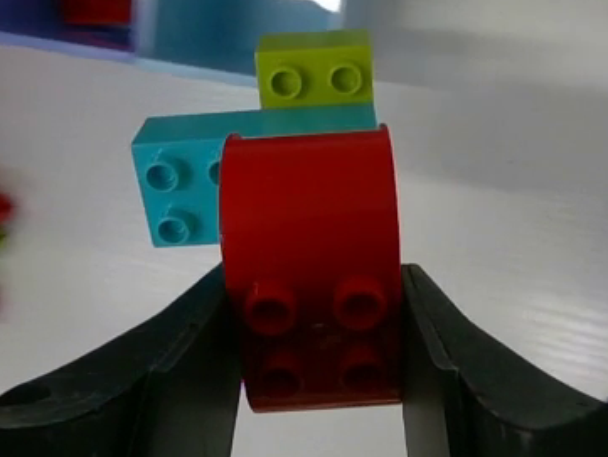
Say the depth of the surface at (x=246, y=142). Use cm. approx. 12.6 cm
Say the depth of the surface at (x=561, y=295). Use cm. approx. 30.5 cm
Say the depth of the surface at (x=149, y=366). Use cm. approx. 8.9 cm
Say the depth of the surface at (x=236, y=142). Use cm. approx. 12.6 cm
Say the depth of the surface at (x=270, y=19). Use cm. approx. 29.3 cm
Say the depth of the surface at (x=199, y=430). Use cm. approx. 10.1 cm
